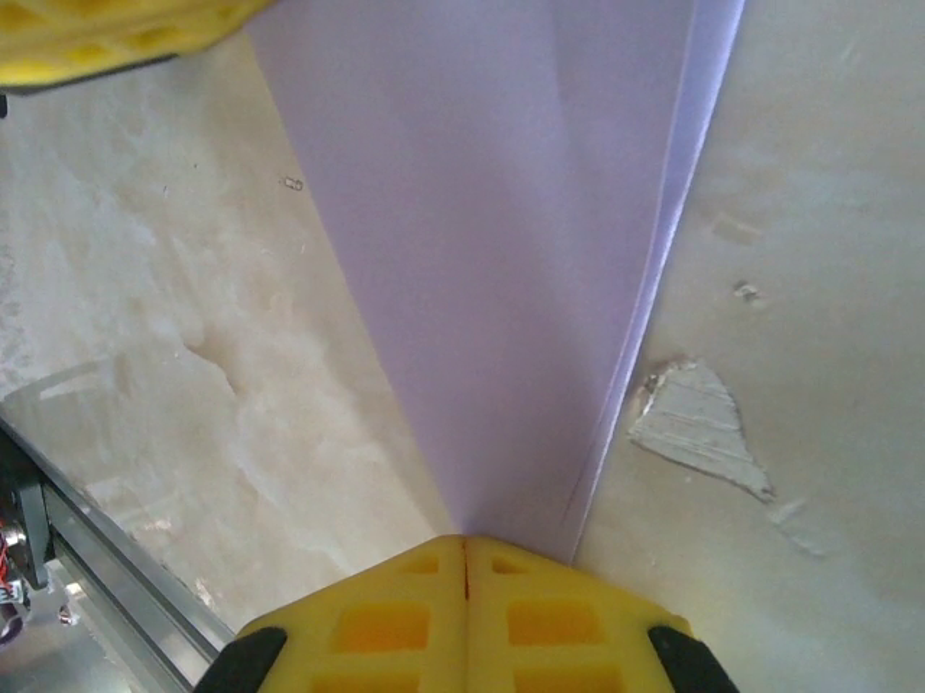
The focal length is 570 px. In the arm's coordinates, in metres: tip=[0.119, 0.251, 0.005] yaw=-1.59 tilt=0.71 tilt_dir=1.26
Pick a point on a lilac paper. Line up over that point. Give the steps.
Lilac paper: pixel (483, 143)
Where the gripper would land: (472, 562)
Error right in the picture: about 0.002 m
Error up in the picture: about 0.066 m
Picture right, in the arm's axes = (cos(yaw), sin(yaw)) = (cos(-1.59), sin(-1.59)) = (-0.019, -1.000)
Picture up, in the arm's axes = (-sin(yaw), cos(yaw)) = (1.000, -0.019)
Move = error right * picture right + error up * picture up = 0.002 * (-0.019, -1.000) + 0.066 * (1.000, -0.019) = (0.066, -0.003) m
Target = tip + move = (0.119, 0.251) + (0.066, -0.003) = (0.185, 0.248) m
Length of the move = sqrt(0.066^2 + (-0.003)^2) = 0.066 m
Lined up before moving (within 0.02 m)? 0.066 >= 0.02, so no
